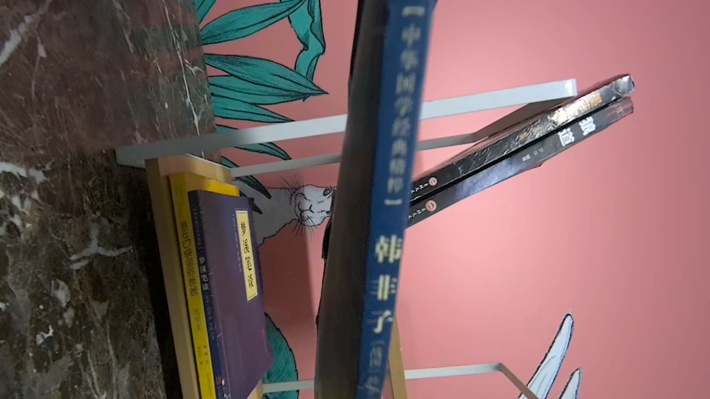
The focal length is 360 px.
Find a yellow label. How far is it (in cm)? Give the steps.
Position in the image: (241, 212)
Edge pixels: (241, 210), (253, 298)
Size in the image = √((253 - 241)² + (298 - 210)²) = 89 px
Actual size ≈ 9.2 cm
Distance = focal length · actual size / size in the image = 360 · 9.2 / 89 = 37.2 cm
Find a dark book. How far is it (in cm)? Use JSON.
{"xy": [531, 154], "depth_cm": 28.3}
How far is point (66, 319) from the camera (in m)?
0.222
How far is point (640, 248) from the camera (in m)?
0.600
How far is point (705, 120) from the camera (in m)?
0.571
